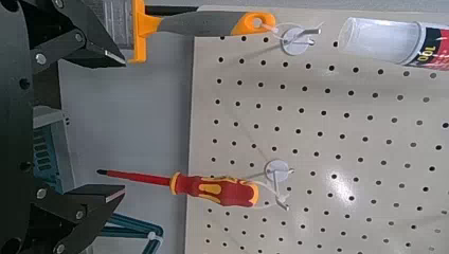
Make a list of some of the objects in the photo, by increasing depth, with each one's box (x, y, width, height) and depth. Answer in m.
- red yellow screwdriver: [97, 169, 161, 38], 0.248 m
- white pegboard: [185, 8, 264, 246], 0.304 m
- white hook: [265, 160, 29, 51], 0.331 m

